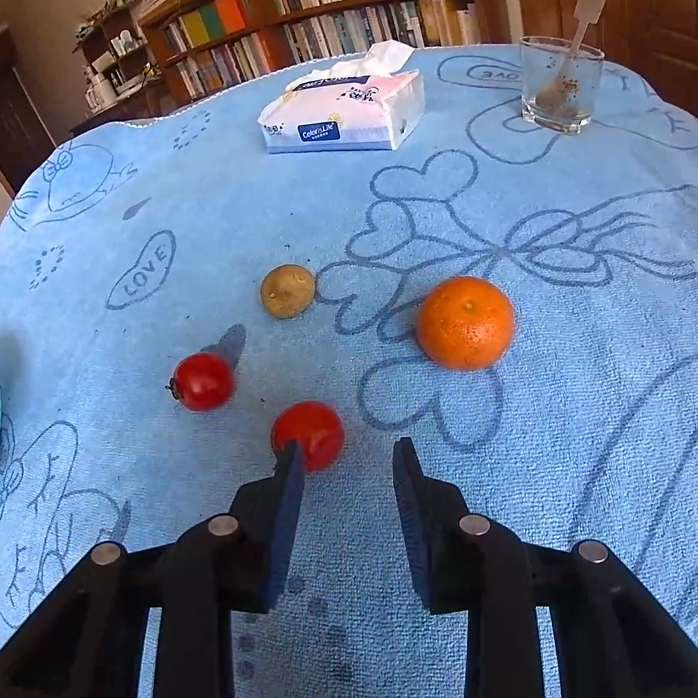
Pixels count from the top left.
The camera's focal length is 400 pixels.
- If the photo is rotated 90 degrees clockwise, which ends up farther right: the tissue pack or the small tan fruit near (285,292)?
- The tissue pack
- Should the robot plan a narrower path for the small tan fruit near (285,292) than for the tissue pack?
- Yes
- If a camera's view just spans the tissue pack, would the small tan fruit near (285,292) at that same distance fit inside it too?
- Yes
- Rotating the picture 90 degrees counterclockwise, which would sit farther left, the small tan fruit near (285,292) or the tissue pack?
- The tissue pack
